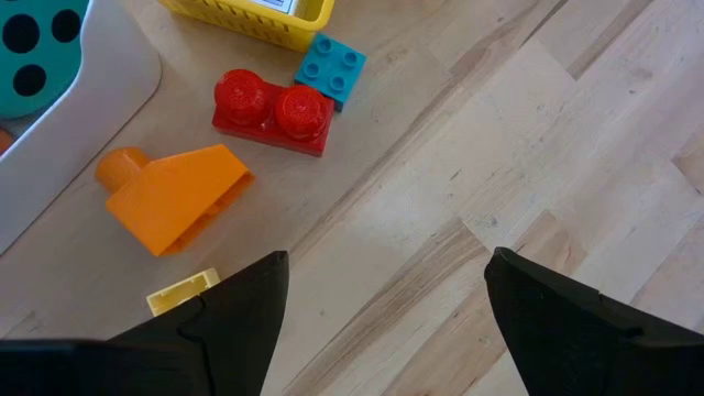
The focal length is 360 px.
Does the ray from the fingers go within 4 centimetres of the red two-stud brick?

no

Distance from the jaw tips to the red two-stud brick along the approach axis? Measure in centimeters.

8.9 centimetres

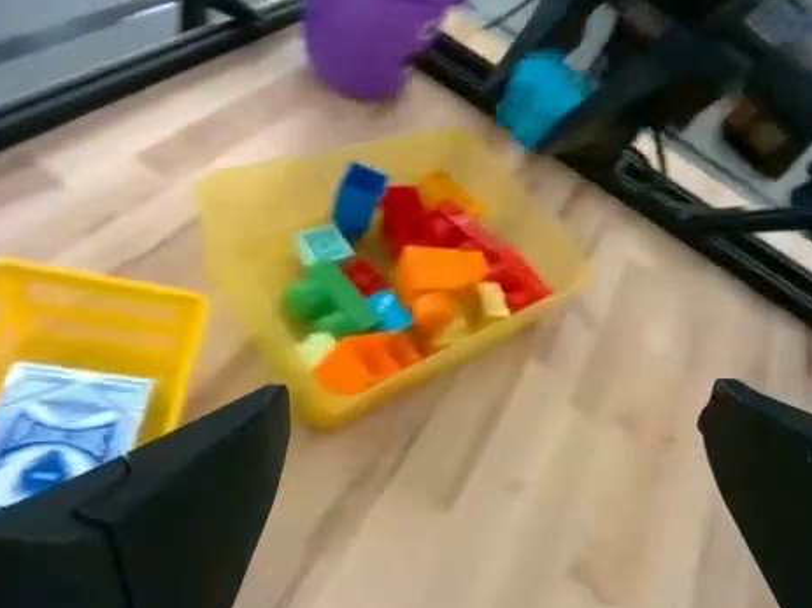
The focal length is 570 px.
Distance from the jaw tips to the teal die located at (321, 242) along the approach axis? Measure in centimeters.

32.0 centimetres

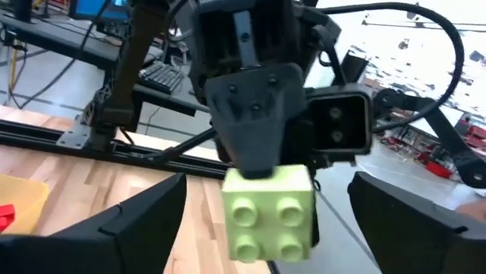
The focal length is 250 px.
Distance from the jaw tips to the small yellow tray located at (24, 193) along the approach axis? Measure in centimeters.

22.8 centimetres

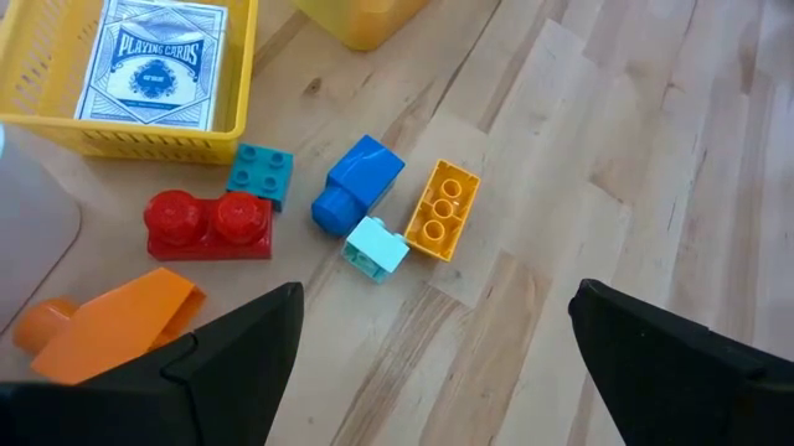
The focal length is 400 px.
Distance from the jaw tips to the yellow rectangular plastic brick located at (439, 217) along the approach axis? Measure in centimeters.

14.1 centimetres

